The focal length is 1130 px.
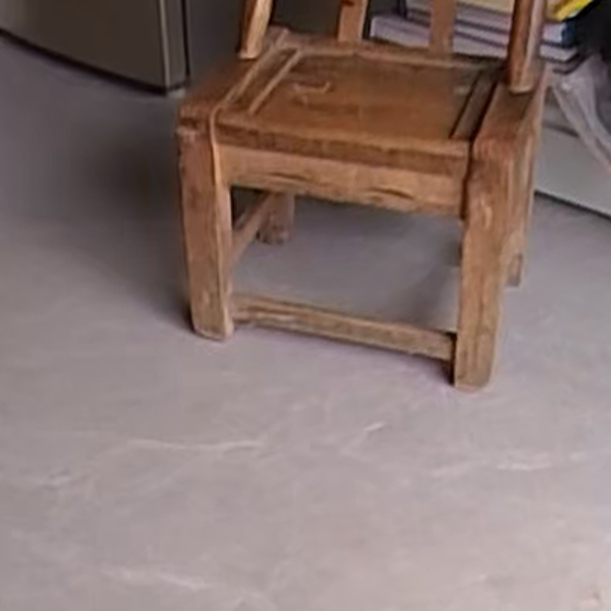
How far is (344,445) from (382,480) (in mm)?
71

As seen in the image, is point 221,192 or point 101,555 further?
point 221,192

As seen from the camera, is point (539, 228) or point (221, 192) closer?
point (221, 192)

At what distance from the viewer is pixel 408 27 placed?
5.583 ft

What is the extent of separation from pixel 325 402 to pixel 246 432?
0.10 meters

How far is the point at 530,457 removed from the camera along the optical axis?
128.4 cm

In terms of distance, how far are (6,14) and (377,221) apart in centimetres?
104.8

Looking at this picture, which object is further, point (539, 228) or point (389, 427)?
point (539, 228)

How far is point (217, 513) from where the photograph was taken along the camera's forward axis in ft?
4.02

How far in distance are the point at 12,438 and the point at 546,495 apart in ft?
2.01

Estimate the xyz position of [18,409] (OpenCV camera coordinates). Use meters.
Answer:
(-0.348, 0.127, 1.366)

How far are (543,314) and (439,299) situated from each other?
0.14 metres

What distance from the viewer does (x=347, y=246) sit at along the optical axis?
1.66 meters

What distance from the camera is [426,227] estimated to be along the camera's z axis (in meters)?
1.60

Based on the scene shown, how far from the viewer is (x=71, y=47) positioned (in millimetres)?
2482

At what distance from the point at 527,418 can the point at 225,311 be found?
1.291ft

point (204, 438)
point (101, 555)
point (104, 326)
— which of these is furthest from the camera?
point (104, 326)

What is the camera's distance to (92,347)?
147.2 centimetres

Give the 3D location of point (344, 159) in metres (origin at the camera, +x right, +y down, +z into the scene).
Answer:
(0.043, -0.162, 1.250)

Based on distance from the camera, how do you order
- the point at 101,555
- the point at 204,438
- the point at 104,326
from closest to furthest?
the point at 101,555 < the point at 204,438 < the point at 104,326

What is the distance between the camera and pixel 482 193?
1.21 m

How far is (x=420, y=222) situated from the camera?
63.29 inches

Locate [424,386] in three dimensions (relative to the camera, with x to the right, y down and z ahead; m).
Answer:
(0.144, 0.099, 1.382)
